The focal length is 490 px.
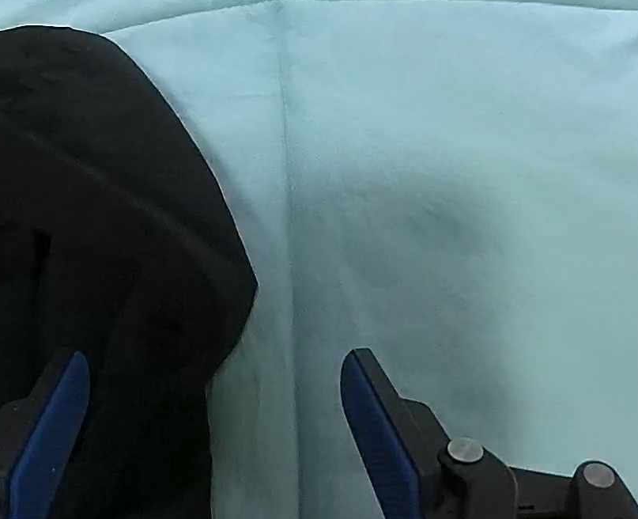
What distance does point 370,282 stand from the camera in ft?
0.638

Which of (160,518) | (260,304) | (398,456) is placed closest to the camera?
(398,456)

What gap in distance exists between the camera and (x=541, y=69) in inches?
8.77

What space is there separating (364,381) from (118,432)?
3.78 inches

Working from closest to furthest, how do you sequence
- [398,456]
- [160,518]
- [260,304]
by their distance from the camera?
[398,456], [160,518], [260,304]

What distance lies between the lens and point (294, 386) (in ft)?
0.598

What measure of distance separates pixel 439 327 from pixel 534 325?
0.137ft

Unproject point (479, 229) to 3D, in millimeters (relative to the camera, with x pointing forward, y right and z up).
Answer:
(200, 69, 12)

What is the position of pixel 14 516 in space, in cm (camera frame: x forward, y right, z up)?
(5.8, -4.6, -4.2)

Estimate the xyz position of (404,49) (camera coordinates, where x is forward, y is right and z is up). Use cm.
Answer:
(22.9, 4.7, 10.4)

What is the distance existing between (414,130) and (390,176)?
27mm

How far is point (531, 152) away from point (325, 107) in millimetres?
100

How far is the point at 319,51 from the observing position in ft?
0.756

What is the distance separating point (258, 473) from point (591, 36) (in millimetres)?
279

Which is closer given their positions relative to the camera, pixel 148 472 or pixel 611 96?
pixel 148 472

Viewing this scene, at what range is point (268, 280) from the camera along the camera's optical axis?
0.196 metres

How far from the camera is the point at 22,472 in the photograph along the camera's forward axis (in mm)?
65

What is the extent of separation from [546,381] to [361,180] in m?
0.116

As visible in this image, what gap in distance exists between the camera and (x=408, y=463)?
3.17 inches

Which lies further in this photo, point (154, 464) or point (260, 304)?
point (260, 304)

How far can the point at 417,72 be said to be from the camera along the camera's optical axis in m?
0.224

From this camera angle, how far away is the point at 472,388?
18.0cm

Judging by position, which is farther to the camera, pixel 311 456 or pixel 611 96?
pixel 611 96
